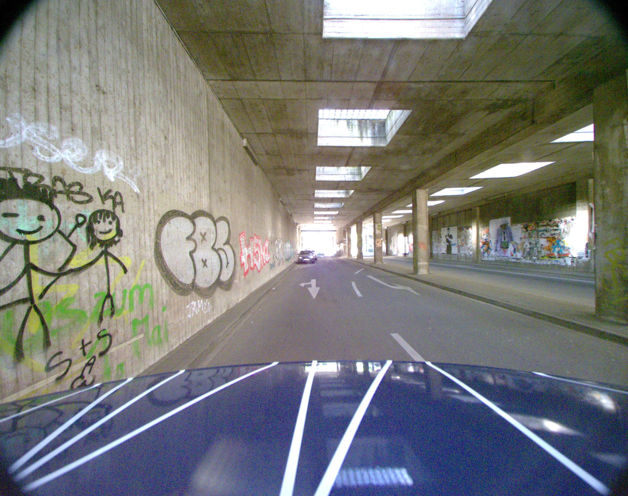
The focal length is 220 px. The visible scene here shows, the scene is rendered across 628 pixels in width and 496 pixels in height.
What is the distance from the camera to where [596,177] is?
3.82 m

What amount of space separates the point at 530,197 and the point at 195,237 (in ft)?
59.9

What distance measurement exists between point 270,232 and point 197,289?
291 inches

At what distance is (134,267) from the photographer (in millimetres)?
2642

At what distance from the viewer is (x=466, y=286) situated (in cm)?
788

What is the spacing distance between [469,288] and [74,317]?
9353mm

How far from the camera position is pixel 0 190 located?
59.6 inches

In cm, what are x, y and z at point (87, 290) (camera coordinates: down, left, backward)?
(38, 215, -208)

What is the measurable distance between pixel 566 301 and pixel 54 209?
1006 centimetres

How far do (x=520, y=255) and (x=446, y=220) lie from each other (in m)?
8.52

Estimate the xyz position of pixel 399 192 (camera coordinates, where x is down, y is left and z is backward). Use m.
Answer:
(-3.30, -4.79, -12.56)

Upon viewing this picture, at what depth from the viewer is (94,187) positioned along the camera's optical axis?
2.19 metres

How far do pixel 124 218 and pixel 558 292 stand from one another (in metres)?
11.4

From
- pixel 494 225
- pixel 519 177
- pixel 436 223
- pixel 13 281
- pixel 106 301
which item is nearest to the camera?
pixel 13 281

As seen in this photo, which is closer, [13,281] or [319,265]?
[13,281]

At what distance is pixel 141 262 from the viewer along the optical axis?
274cm

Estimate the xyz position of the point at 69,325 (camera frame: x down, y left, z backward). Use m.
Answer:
(0.65, 2.13, -1.91)

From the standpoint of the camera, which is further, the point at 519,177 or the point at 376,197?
the point at 376,197

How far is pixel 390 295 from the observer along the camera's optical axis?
742 centimetres

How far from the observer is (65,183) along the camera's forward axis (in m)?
1.92

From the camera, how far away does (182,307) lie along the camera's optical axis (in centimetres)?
357

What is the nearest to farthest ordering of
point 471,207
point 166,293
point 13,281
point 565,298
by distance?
point 13,281 < point 166,293 < point 565,298 < point 471,207
